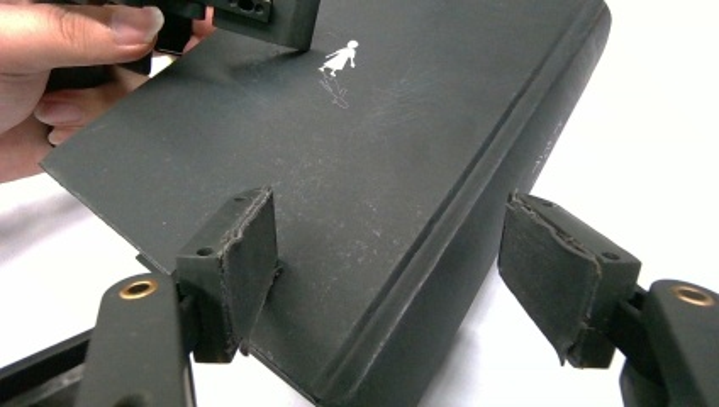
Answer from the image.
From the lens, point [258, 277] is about 8.2 cm away.
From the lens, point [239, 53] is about 17.3 cm away.
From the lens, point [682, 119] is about 16.5 cm away.
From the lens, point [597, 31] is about 16.3 cm away.
